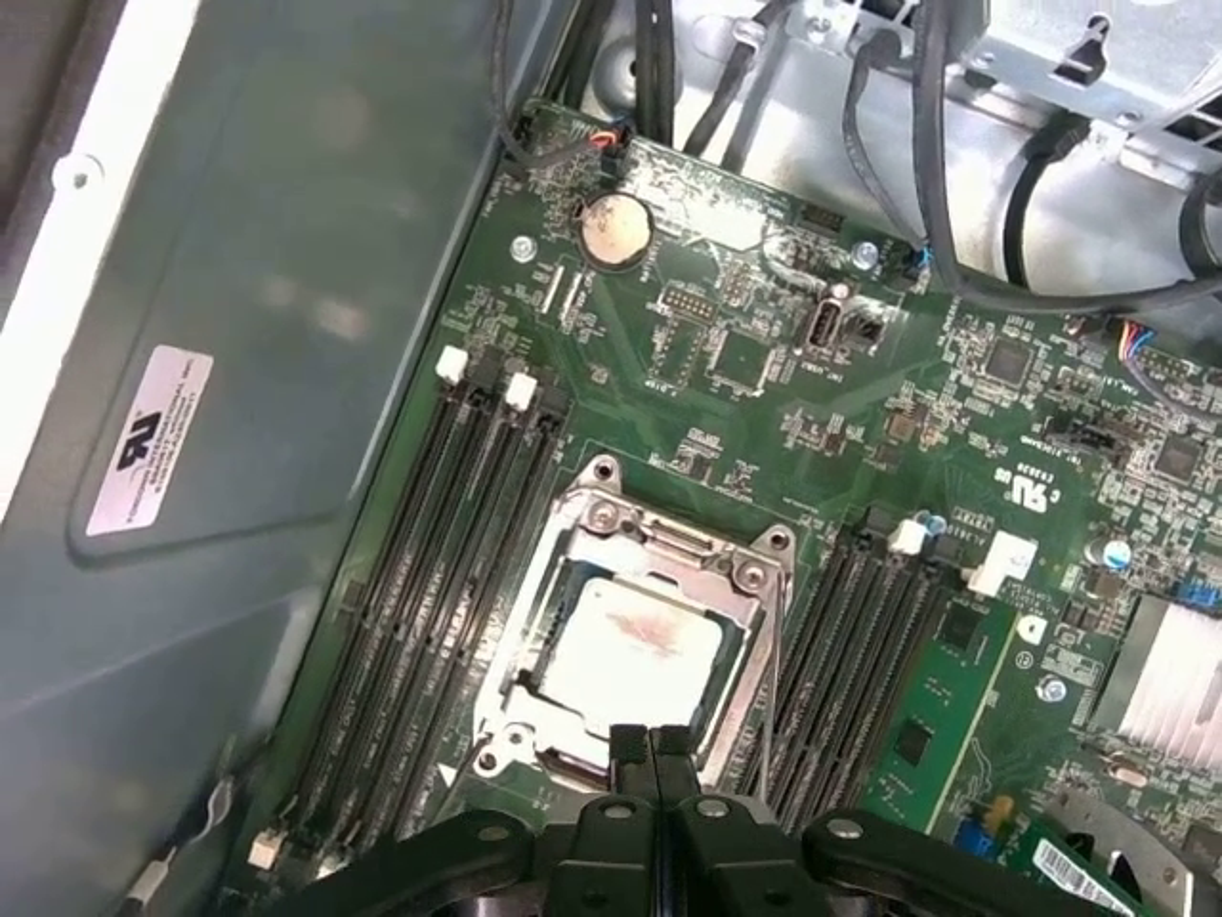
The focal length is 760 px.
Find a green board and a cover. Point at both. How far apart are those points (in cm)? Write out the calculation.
Green board: pixel (764, 363), depth ≈ 22.4 cm
Cover: pixel (669, 541), depth ≈ 21.9 cm
Offset across the image ≈ 5.9 cm
Depth offset = 22.4 − 21.9 = 0.5 cm
Total distance = √(offset across the image² + depth offset²) = √(5.9² + 0.5²) = 5.9 cm
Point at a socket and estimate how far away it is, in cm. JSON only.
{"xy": [512, 686], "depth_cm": 21.9}
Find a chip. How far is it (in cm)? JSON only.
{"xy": [631, 650], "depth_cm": 21.7}
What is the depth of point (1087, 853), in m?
0.19
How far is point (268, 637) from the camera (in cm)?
20.3
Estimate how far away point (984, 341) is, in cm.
22.3
